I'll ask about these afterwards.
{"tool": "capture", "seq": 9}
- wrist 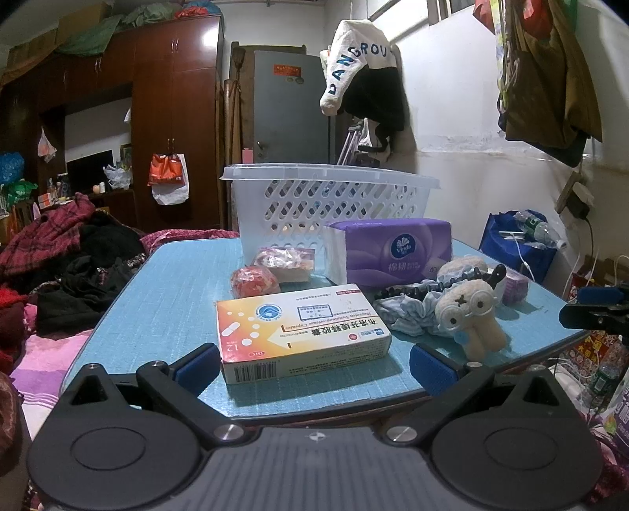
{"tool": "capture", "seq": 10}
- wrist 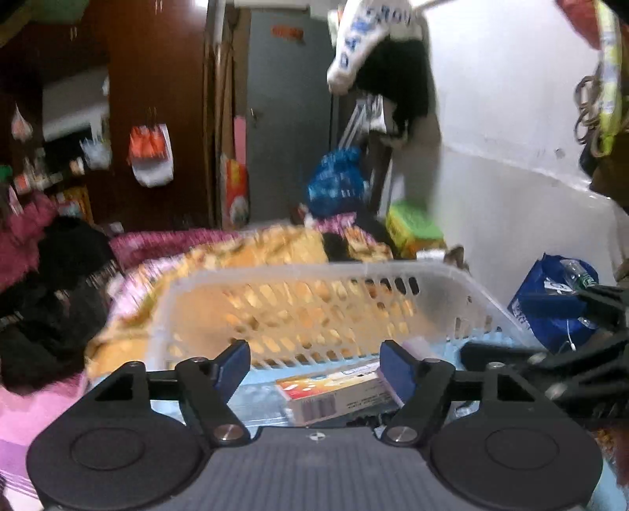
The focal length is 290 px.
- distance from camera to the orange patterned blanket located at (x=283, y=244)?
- 107.7 cm
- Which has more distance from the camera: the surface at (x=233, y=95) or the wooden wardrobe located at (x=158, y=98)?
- The surface at (x=233, y=95)
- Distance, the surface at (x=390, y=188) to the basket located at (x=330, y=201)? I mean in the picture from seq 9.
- 7.7 cm
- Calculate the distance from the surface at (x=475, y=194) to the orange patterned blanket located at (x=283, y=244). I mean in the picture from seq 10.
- 72.4 cm
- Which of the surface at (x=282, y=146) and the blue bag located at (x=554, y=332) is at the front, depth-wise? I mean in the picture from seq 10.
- The blue bag located at (x=554, y=332)
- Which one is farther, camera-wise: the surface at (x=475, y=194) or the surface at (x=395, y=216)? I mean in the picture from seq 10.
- The surface at (x=395, y=216)
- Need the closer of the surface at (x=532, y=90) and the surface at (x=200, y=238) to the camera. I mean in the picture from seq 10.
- The surface at (x=532, y=90)
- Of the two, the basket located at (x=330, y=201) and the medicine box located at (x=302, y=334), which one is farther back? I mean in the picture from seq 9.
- The basket
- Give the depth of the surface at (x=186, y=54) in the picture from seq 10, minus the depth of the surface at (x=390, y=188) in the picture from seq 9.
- 110.4 cm
